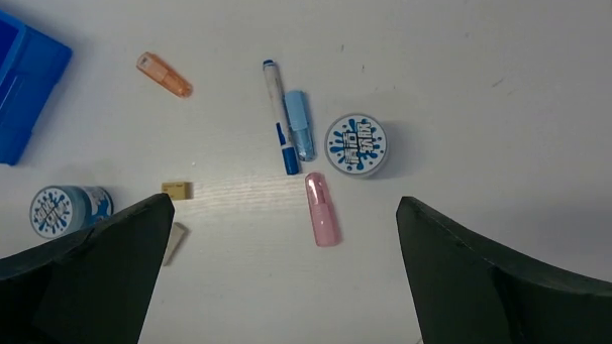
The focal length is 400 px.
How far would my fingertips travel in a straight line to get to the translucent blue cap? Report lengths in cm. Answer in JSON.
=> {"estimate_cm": 33.3}
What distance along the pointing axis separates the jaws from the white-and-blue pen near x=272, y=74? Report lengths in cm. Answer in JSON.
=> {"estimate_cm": 30.5}
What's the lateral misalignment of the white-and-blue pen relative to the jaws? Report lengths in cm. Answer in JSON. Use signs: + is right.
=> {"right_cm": -2.8}
